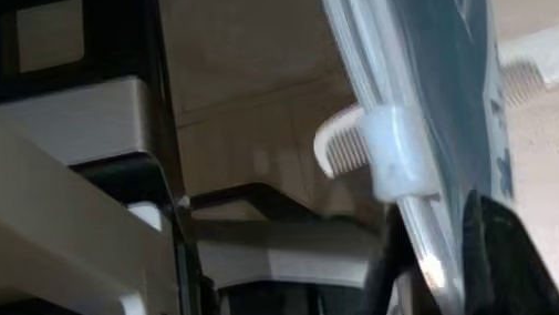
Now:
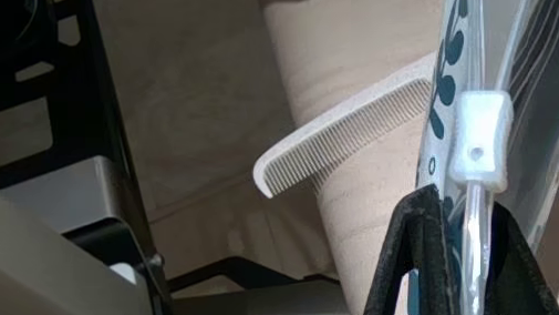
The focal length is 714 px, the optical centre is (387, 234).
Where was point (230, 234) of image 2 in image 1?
[256, 152]
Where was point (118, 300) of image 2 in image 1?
[140, 251]
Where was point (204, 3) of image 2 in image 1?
out of view
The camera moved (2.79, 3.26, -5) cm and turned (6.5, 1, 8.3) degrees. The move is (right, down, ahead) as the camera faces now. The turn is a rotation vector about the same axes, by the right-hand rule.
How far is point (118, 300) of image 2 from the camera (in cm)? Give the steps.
Same point in image 1: (140, 251)
Lens distortion: small
Without the rotation = (140, 251) rotated by (-6.5, -1, -8.3) degrees = (134, 370)
Shift in y = 370 - 300 = 70 px
Pixels from centre = 370 - 234 = 136 px
Depth = (focal length * move down - pixels from centre * move ahead) / shift = (714 * 3.26 - 136 * (-5)) / 70 = (2327.64 - (-680)) / 70 = 3007.64 / 70 = 43.0 cm
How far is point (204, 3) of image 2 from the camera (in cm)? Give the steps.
Same point in image 1: out of view, so can't triangulate
Depth by eye: about 152.5 cm
